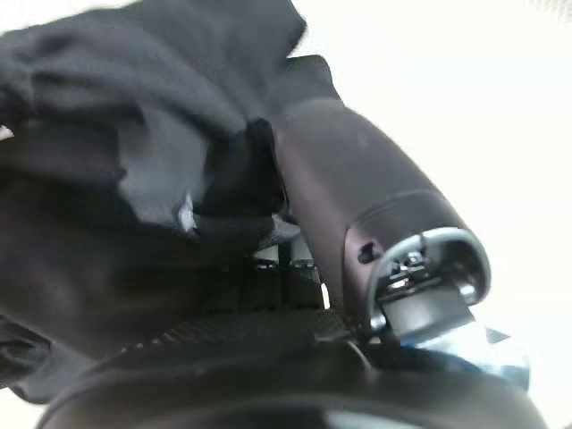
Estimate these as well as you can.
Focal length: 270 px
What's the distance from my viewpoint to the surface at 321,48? 8.1 inches.
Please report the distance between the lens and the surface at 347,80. 8.2 inches.
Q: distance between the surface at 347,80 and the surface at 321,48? 1.2 inches.
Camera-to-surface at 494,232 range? 8.8 inches.
